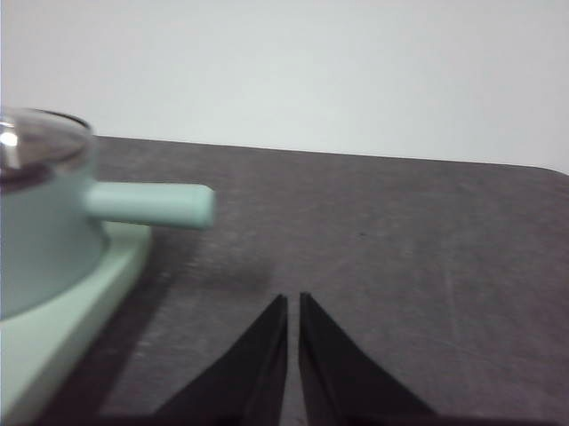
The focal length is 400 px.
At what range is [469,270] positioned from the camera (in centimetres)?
41.4

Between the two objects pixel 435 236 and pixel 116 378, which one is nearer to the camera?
pixel 116 378

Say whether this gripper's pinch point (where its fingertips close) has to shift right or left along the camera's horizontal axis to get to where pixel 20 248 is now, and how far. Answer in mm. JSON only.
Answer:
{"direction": "left", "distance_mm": 156}

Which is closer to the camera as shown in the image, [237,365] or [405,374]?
[237,365]

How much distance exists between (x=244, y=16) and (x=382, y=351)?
55.2 centimetres

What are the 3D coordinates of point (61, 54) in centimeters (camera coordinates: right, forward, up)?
(-38.6, 67.6, 26.5)

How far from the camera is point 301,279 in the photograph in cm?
38.2

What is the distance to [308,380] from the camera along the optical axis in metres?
0.105

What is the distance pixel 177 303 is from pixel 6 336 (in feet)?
0.430

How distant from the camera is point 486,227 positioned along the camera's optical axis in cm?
50.0

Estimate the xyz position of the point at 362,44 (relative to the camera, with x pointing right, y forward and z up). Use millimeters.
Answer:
(113, 645, 268)

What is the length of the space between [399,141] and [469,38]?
188mm

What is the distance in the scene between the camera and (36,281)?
24.4cm

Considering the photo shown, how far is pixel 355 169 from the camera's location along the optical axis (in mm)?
657

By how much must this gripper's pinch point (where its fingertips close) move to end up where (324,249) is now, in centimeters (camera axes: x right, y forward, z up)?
(3.5, 30.9, -1.2)

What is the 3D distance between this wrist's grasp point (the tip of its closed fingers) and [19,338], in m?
0.190

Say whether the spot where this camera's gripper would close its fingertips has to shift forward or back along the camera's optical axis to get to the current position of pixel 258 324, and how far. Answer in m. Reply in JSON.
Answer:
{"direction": "back", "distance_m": 0.022}

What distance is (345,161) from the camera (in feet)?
2.265

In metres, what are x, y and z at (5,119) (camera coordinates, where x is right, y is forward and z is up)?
(-0.213, 0.299, 0.069)

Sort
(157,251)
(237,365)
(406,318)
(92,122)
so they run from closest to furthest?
1. (237,365)
2. (406,318)
3. (157,251)
4. (92,122)

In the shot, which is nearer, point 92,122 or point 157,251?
point 157,251

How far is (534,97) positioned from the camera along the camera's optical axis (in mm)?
662

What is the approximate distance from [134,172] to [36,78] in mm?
294

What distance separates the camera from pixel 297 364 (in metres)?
0.290

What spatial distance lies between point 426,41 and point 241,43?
0.295 m

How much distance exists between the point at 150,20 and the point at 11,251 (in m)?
0.539

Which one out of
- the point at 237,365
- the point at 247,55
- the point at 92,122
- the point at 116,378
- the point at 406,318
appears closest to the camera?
the point at 237,365
